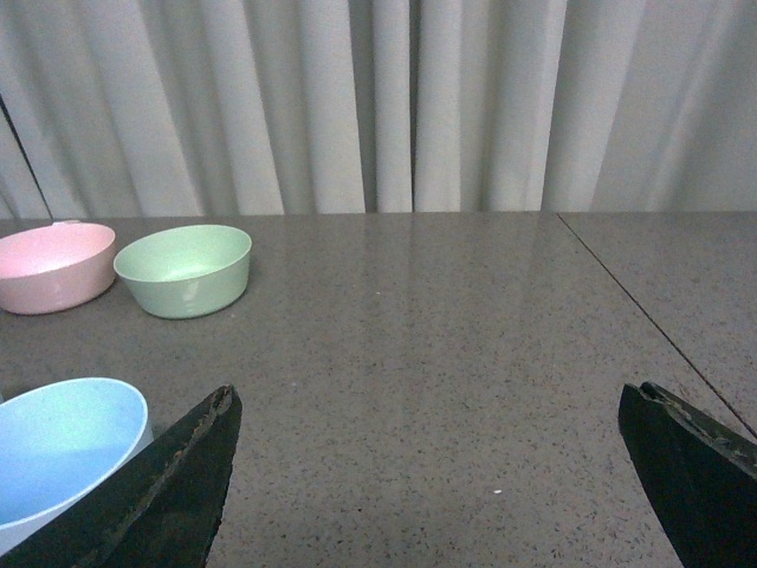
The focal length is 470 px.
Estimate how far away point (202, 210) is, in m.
0.647
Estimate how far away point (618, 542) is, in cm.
23.0
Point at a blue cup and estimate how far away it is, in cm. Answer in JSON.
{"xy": [69, 432], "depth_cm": 22.3}
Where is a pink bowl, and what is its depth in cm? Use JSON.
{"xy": [75, 247], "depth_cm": 48.0}
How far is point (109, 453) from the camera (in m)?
0.231
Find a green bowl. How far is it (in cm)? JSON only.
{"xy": [208, 281], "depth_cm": 38.7}
